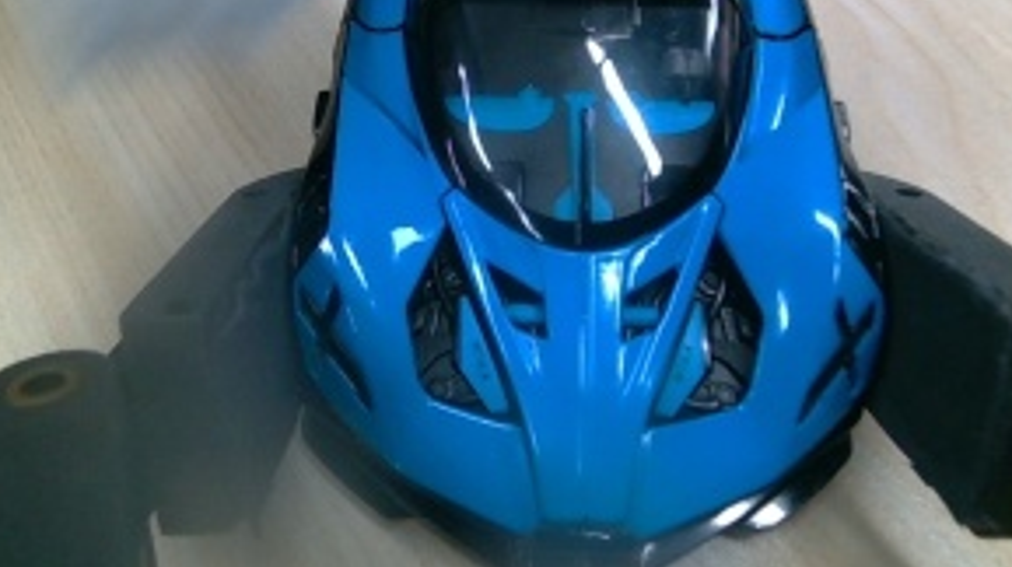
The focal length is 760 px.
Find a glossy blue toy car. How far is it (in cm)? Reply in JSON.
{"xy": [590, 316], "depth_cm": 7.4}
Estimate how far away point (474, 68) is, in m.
0.084
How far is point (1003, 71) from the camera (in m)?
0.127
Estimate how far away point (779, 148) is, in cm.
8.1
